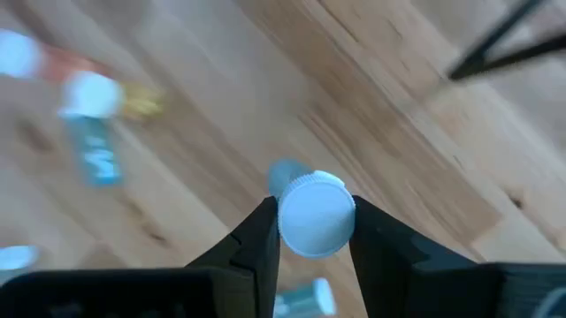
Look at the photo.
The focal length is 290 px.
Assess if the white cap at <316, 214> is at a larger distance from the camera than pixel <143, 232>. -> nope
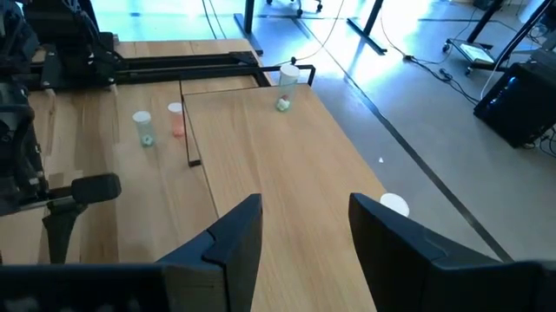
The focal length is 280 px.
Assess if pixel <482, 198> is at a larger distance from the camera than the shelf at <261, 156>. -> yep
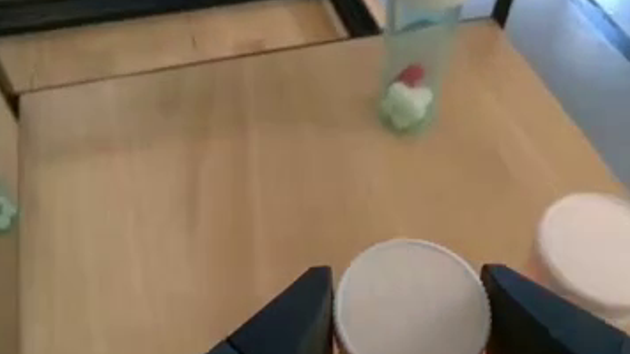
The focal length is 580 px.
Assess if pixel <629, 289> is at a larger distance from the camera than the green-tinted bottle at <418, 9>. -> nope
